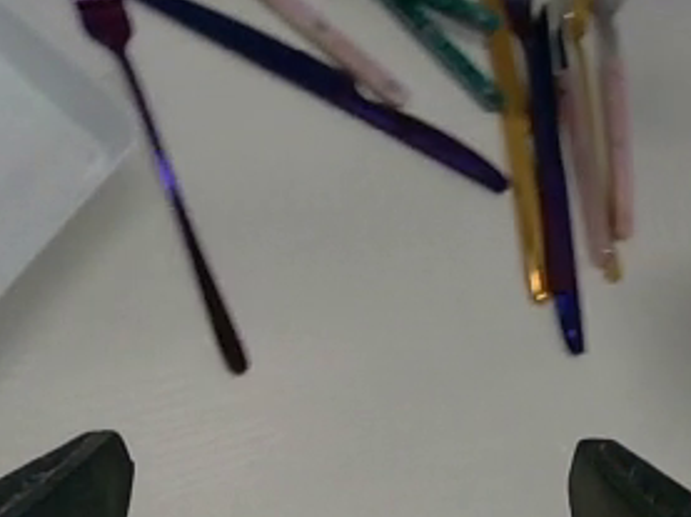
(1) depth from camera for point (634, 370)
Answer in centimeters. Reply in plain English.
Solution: The distance from the camera to point (634, 370) is 53.3 cm.
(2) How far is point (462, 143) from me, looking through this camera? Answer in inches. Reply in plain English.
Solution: Looking through the camera, point (462, 143) is about 20.4 in away.
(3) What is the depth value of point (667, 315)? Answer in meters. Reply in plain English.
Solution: Point (667, 315) is at a depth of 0.558 m.
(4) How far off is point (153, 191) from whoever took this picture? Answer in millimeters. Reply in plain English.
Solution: Point (153, 191) has a depth from the camera of 432 mm.
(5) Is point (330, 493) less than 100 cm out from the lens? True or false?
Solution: true
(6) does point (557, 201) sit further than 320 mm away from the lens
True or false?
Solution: true
